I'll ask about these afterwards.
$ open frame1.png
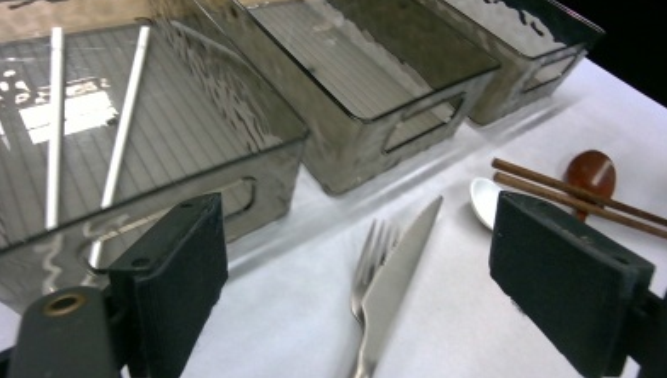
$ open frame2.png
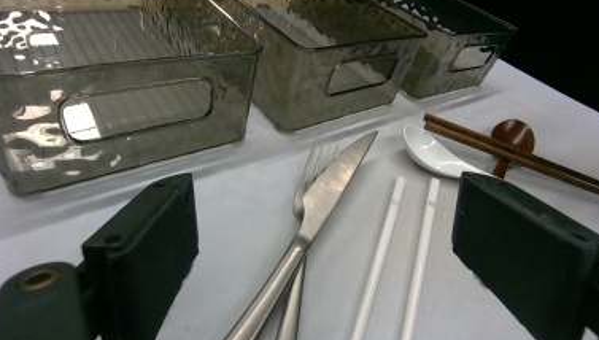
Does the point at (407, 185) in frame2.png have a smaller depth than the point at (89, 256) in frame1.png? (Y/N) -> N
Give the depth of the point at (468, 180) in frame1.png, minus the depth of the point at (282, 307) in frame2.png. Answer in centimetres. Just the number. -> 12.9
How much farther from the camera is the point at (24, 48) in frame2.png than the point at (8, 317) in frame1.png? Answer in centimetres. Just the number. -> 11.1
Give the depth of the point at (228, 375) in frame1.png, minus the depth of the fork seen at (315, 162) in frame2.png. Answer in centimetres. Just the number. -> -7.3
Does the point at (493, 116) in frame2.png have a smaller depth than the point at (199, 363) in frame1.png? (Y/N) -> N
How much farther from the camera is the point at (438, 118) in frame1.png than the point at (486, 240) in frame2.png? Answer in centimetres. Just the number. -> 21.9
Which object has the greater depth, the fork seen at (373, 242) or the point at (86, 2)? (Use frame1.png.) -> point at (86, 2)
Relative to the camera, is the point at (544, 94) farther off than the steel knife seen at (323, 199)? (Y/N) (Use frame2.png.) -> Y
